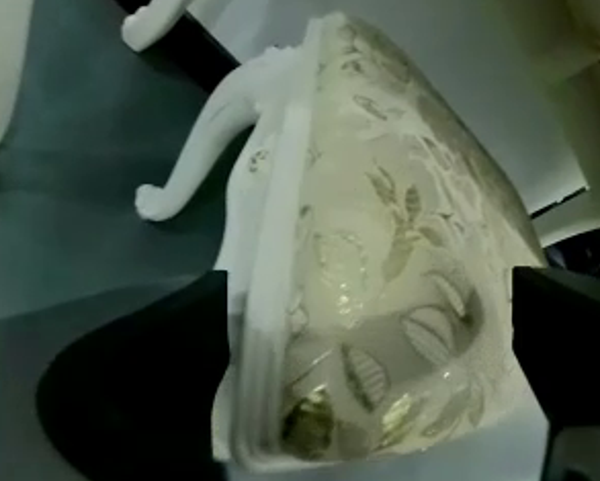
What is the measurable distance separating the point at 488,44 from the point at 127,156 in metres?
0.64

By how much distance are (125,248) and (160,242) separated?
0.05 meters

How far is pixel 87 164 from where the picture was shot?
428mm

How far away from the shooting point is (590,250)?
2.654ft

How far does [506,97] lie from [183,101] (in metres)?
0.64

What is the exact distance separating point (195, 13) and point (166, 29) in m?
0.07

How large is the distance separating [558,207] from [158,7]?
956 millimetres

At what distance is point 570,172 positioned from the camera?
561 mm

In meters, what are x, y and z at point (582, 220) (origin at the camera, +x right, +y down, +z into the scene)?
(0.646, 0.003, 0.551)

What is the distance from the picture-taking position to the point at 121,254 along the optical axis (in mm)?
447

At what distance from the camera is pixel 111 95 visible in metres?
0.47

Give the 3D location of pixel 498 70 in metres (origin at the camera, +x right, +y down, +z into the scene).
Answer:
(0.351, -0.285, 0.413)

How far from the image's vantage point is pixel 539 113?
0.46m

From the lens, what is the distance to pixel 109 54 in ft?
1.53

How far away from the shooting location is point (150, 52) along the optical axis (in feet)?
1.72

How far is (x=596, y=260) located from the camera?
0.79 meters

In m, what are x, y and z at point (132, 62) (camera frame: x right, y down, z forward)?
(-0.330, -0.301, 0.496)
